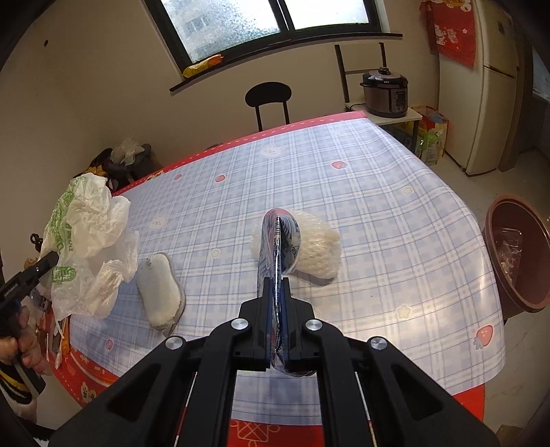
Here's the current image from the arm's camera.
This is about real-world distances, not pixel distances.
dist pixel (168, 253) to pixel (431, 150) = 63.5in
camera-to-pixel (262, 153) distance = 19.2in
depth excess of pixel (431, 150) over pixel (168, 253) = 28.5in
